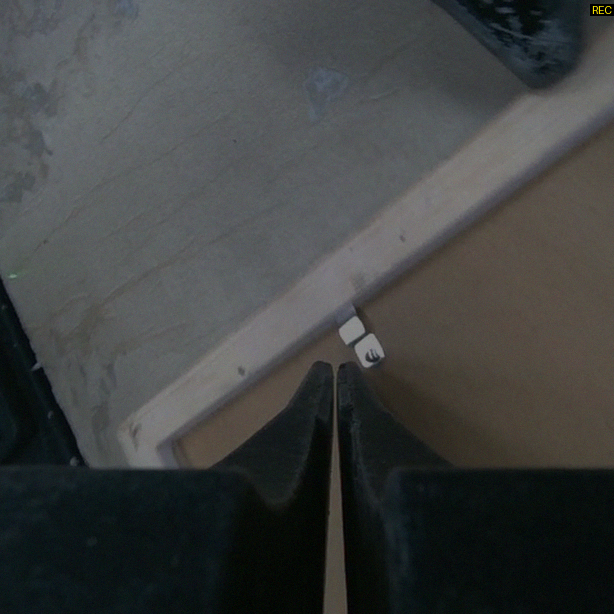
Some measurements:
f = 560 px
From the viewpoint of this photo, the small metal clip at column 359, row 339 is 16.0 cm away.
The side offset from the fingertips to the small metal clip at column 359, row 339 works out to 0.7 cm to the right.
